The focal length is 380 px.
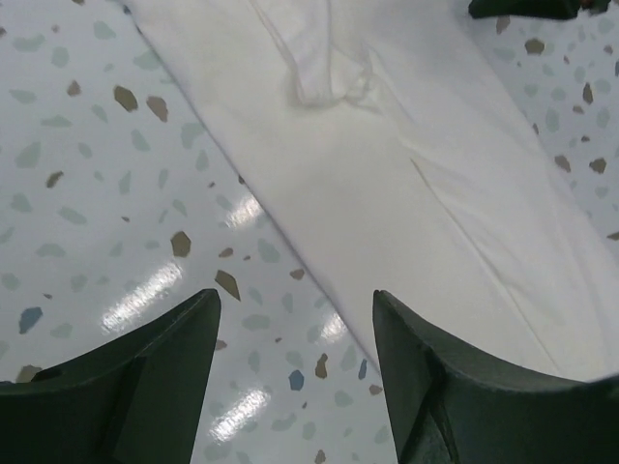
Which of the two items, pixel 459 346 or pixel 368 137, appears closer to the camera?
pixel 459 346

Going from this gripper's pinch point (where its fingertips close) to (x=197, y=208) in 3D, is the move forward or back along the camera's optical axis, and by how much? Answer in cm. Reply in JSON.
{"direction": "forward", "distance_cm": 13.1}

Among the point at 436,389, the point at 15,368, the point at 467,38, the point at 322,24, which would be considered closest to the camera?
the point at 436,389

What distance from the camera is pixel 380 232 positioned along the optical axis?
308mm

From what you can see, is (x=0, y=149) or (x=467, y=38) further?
(x=467, y=38)

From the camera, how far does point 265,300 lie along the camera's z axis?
287mm

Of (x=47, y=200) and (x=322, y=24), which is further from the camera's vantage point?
(x=322, y=24)

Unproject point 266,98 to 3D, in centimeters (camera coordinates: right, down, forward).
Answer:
(-3.8, -10.6, 29.2)

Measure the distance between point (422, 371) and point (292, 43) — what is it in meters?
0.28

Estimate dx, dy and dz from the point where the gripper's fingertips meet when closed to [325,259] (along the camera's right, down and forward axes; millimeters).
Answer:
(16, -5, 149)

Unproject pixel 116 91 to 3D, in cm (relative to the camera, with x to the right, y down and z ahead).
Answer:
(-14.4, -10.4, 27.0)

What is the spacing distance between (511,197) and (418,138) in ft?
0.33

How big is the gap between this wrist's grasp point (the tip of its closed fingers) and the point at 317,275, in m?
0.15

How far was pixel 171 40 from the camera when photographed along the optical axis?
27.9cm

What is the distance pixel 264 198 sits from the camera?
11.38 inches

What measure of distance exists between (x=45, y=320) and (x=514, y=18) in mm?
456

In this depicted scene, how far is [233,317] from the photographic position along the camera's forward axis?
282 millimetres

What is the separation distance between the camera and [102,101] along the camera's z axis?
268mm

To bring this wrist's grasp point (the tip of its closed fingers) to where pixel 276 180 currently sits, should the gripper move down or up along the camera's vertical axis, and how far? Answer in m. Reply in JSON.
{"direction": "up", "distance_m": 0.067}

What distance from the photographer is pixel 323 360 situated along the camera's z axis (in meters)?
0.29

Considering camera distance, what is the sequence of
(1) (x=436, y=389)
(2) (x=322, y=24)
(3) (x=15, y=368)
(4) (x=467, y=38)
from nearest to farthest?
1. (1) (x=436, y=389)
2. (3) (x=15, y=368)
3. (2) (x=322, y=24)
4. (4) (x=467, y=38)

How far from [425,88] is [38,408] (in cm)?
33.4

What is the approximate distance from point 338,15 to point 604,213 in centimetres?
30.5

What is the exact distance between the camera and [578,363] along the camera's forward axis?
13.56 inches

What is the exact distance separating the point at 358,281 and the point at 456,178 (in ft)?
0.41

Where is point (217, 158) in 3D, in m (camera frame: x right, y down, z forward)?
(-0.074, -0.058, 0.283)

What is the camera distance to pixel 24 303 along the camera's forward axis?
0.25 m
